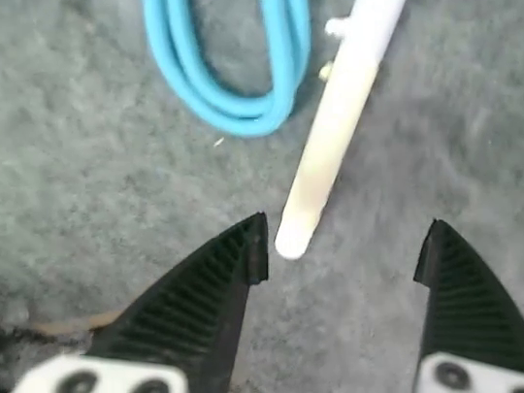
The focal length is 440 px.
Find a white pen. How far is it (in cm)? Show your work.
Position in the image: (345, 92)
Edge pixels: (327, 80), (368, 96)
Apparent size = √((368 - 327)² + (96 - 80)²) = 44 px
Actual size ≈ 1.3 cm
Distance = focal length × actual size / apparent size = 440 × 1.3 / 44 = 13.0 cm
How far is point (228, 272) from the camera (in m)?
0.106
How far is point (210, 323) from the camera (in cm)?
8.9
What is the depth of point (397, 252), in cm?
15.8
